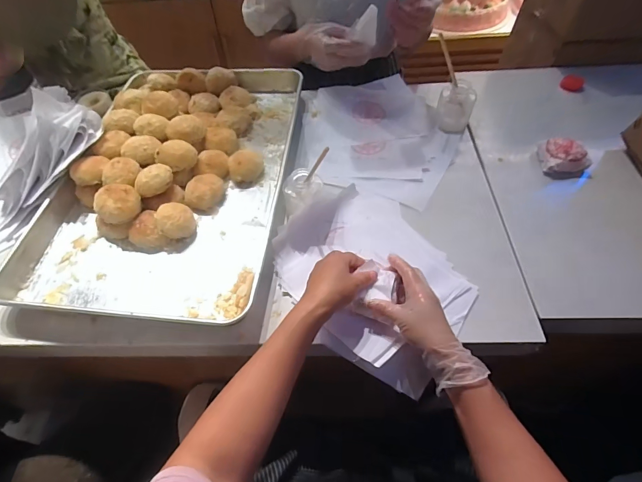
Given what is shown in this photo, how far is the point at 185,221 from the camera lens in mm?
571

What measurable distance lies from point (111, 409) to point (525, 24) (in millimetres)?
1315

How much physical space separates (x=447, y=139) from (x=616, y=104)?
12.99 inches

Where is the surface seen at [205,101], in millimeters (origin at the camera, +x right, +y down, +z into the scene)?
(-245, -292, 754)

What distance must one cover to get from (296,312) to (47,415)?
1.223 meters

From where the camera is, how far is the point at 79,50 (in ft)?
3.101

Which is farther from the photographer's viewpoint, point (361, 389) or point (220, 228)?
point (361, 389)

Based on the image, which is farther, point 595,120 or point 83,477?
point 595,120

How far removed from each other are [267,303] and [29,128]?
49.0 centimetres

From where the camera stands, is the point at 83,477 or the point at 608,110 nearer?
the point at 83,477

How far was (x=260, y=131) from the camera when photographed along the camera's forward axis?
74.1 cm

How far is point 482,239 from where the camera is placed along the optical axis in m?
0.575

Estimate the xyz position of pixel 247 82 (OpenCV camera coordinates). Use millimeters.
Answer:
(-170, -361, 831)

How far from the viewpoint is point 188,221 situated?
576mm

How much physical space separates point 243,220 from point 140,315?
224 mm

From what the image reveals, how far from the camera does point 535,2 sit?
34.91 inches

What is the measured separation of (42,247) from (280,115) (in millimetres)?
506

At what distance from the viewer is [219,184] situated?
62.0 cm

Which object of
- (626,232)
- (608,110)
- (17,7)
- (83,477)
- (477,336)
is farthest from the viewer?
(17,7)

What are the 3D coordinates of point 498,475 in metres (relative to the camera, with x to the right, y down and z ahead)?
(0.171, 0.227, 0.350)

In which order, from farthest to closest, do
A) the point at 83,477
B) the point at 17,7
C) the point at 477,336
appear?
the point at 17,7
the point at 83,477
the point at 477,336

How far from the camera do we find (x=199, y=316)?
49.7 cm

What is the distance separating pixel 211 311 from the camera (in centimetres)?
50.2
